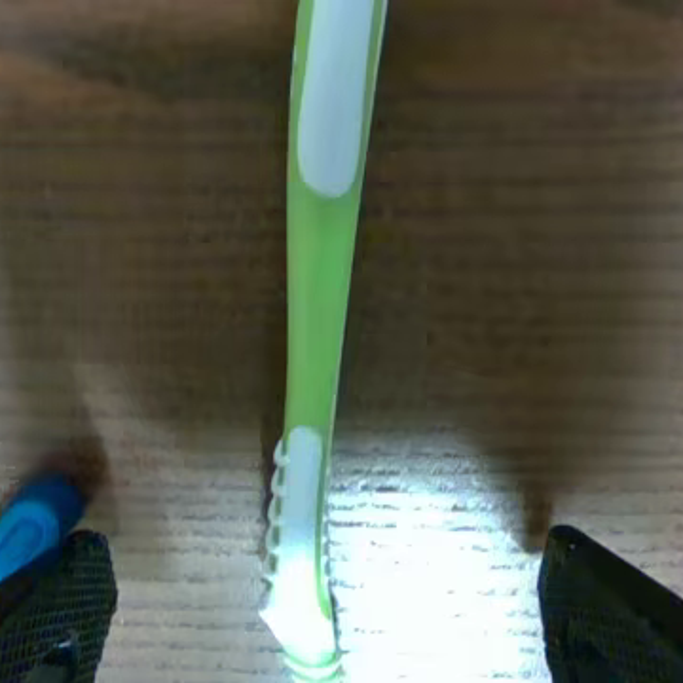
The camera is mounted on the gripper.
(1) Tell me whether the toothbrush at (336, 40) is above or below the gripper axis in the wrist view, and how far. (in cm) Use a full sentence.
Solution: The TCP, moving up or down in the tool frame to center on the toothbrush at (336, 40), needs to go 7.2 cm up.
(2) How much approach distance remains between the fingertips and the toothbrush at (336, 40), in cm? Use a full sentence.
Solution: The forward offset of the toothbrush at (336, 40) from the gripper's fingertips along the gripper's pointing direction is 1.3 cm.
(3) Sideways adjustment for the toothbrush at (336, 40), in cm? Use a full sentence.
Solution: I need to move sideways to line up with the toothbrush at (336, 40), and the move is 0.4 cm to the right.
